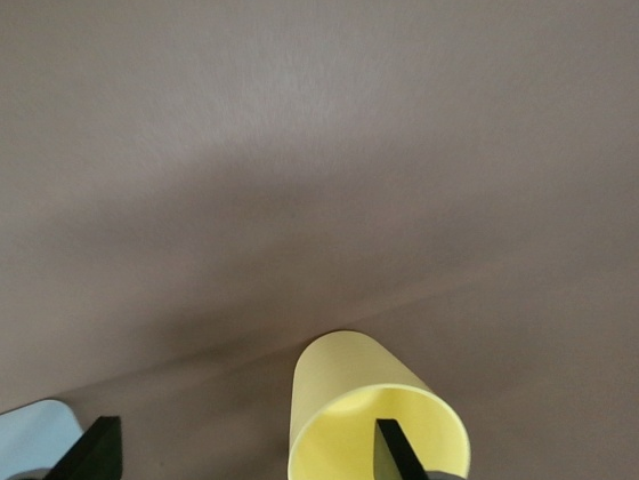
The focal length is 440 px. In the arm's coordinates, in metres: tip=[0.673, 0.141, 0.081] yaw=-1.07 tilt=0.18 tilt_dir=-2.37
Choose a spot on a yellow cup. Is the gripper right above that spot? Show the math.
Yellow cup: pixel (350, 383)
Going straight down, the gripper lands at: (251, 327)
Offset right in the image ≈ 0.043 m
Offset up in the image ≈ 0.005 m, after correcting for the viewing angle (in raw pixels, the point is below the landing spot)
Image right, in the arm's axes = (cos(yaw), sin(yaw)) = (cos(-1.07), sin(-1.07)) = (0.480, -0.877)
Image up, in the arm's axes = (-sin(yaw), cos(yaw)) = (0.877, 0.480)
Move = offset right * image right + offset up * image up = 0.043 * (0.480, -0.877) + 0.005 * (0.877, 0.480) = (0.025, -0.035) m
Goal = tip + move = (0.673, 0.141) + (0.025, -0.035) = (0.698, 0.106) m
Length of the move = sqrt(0.025^2 + (-0.035)^2) = 0.043 m
Lined up (within 0.02 m)? 0.043 >= 0.02, so no
